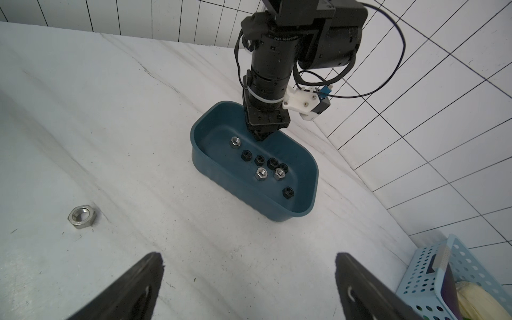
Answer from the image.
Were both items moved onto the same ray from the camera without changing their distances, which would be the occluded one, the black nut seen at <246, 154> or the silver nut seen at <82, 216>?
Answer:
the black nut
Which of the silver nut seen at <82, 216> or the black nut seen at <246, 154> sits with a smaller gap to the image's upper border?
Answer:
the black nut
Would turning the camera to the left make the silver nut seen at <82, 216> drift toward the edge of the frame?
Answer:
no
In the picture, is moving to the pale blue perforated basket seen at <418, 291> from the centre a move towards or away from the right edge?
Answer:
towards
Could the gripper sweep through the whole right half of the photo and hit the silver nut seen at <82, 216>?
Answer:
no
Would the black nut seen at <246, 154> lead if the black nut seen at <246, 154> and the silver nut seen at <82, 216> got reeled in toward the camera together?
Answer:
no
